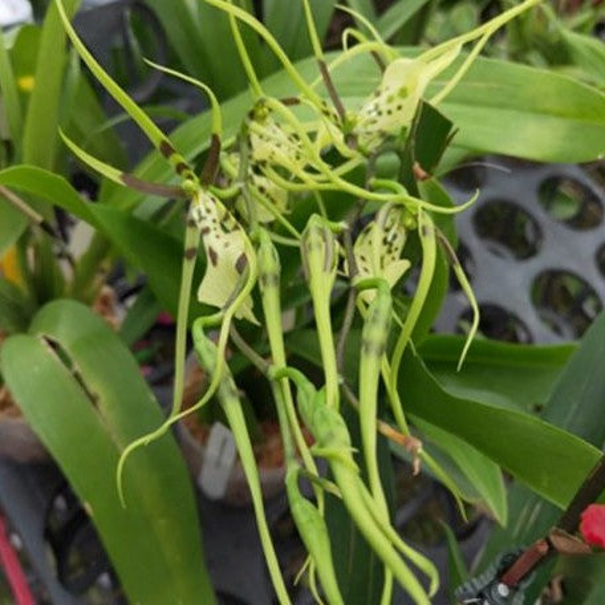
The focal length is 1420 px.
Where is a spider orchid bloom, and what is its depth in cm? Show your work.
Location: (222, 255)
Endpoints: (208, 191), (236, 317)
Size in pixels = √((236 - 208)² + (317 - 191)²) = 129 px
True size ≈ 4.8 cm
Distance from the camera = focal length · true size / size in pixels = 1420 · 4.8 / 129 = 52.8 cm
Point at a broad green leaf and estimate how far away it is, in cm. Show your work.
Location: (454, 447)
Endpoints: (297, 331), (504, 500)
Size in pixels = √((504 - 297)² + (500 - 331)²) = 267 px
True size ≈ 11.7 cm
Distance from the camera = focal length · true size / size in pixels = 1420 · 11.7 / 267 = 62.2 cm
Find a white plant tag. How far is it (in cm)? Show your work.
Location: (218, 462)
Endpoints: (211, 499), (223, 425)
Size in pixels = √((223 - 211)² + (499 - 425)²) = 75 px
True size ≈ 3.7 cm
Distance from the camera = focal length · true size / size in pixels = 1420 · 3.7 / 75 = 70.1 cm
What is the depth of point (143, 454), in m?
0.634
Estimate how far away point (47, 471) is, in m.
0.745
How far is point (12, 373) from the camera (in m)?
0.637
